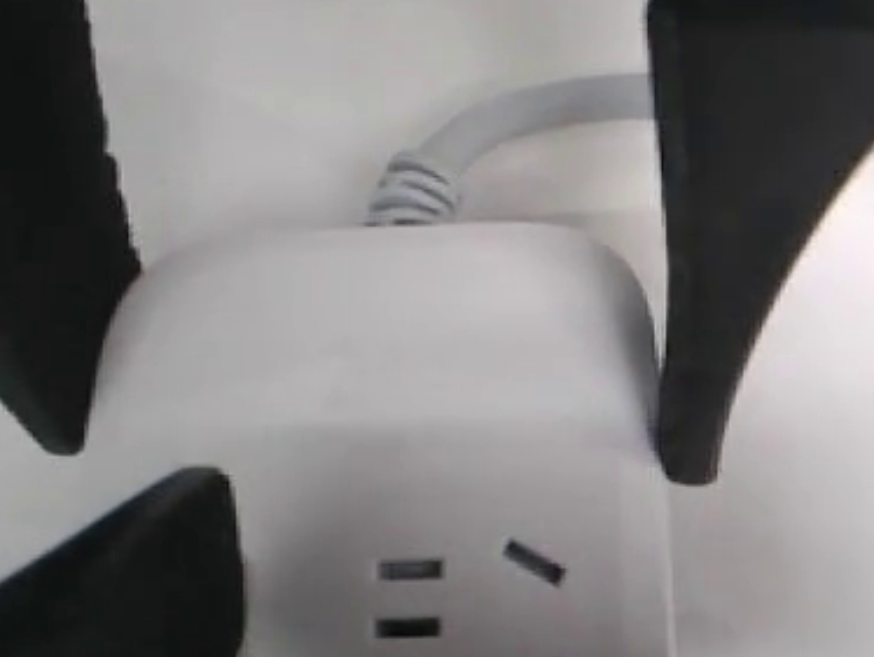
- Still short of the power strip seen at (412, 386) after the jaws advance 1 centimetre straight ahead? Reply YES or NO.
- YES
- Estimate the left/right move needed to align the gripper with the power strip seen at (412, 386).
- left 2.0 centimetres
